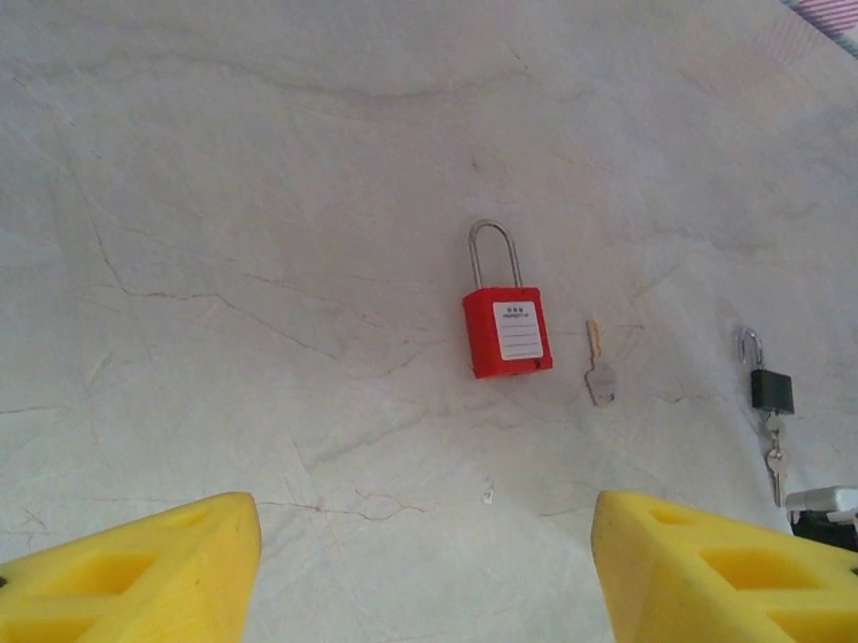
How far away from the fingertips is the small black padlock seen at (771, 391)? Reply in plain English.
Distance from the fingertips to the small black padlock seen at (771, 391): 382 mm.
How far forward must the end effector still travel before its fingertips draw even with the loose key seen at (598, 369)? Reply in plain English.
For the fingertips to be even with the loose key seen at (598, 369), the arm must advance 207 mm.
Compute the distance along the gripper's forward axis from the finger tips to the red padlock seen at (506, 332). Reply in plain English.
Along the gripper's pointing direction, the red padlock seen at (506, 332) lies ahead of the fingertips by 172 mm.
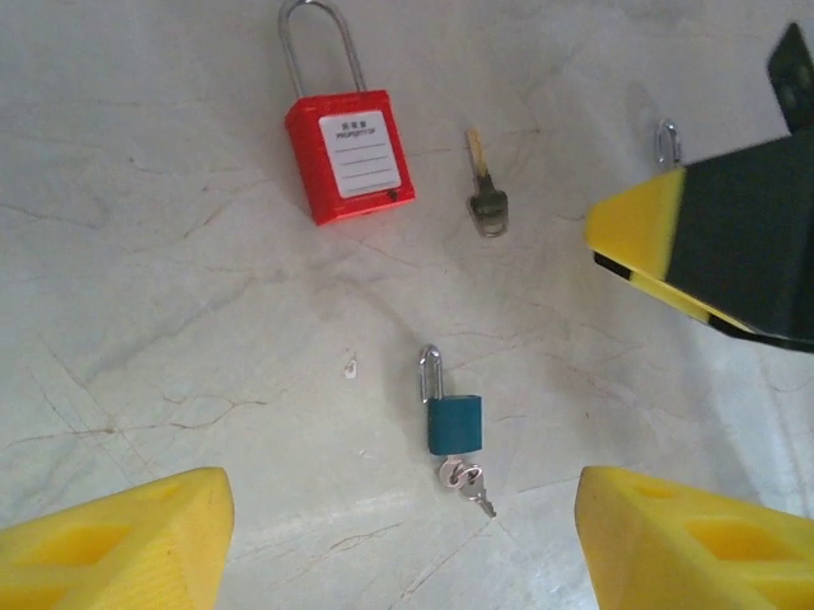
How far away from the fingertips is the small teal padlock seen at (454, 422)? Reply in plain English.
Distance from the fingertips to the small teal padlock seen at (454, 422): 130 mm.
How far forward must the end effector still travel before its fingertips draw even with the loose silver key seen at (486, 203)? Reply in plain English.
For the fingertips to be even with the loose silver key seen at (486, 203), the arm must advance 173 mm.
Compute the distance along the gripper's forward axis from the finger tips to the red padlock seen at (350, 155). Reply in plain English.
Along the gripper's pointing direction, the red padlock seen at (350, 155) lies ahead of the fingertips by 125 mm.
